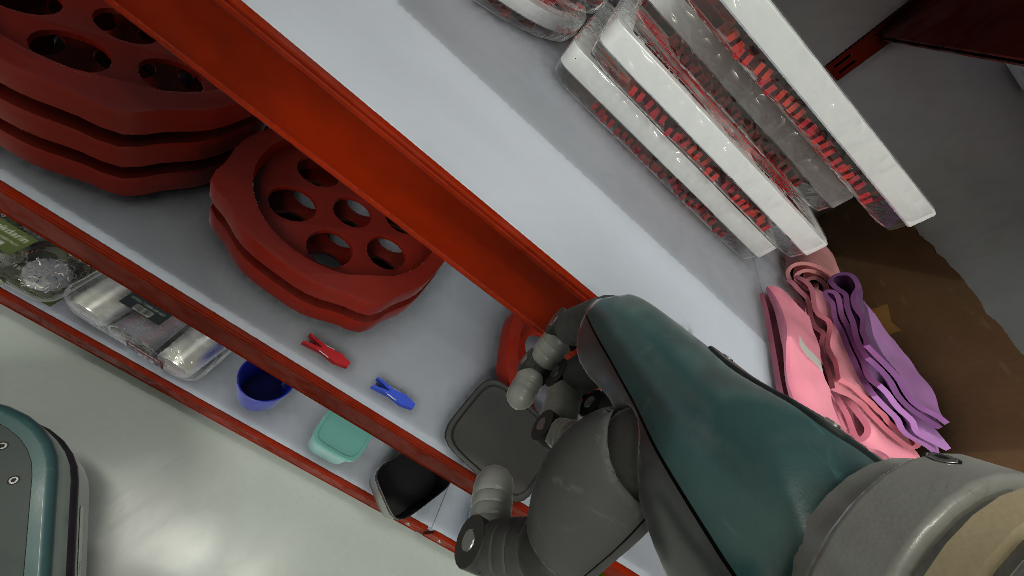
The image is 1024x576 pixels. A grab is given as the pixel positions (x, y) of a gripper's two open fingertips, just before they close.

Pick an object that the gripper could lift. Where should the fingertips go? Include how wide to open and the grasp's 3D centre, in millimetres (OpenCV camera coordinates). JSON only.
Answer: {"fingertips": [[295, 331], [356, 374]], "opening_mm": 82, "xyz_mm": [-210, 74, 433]}

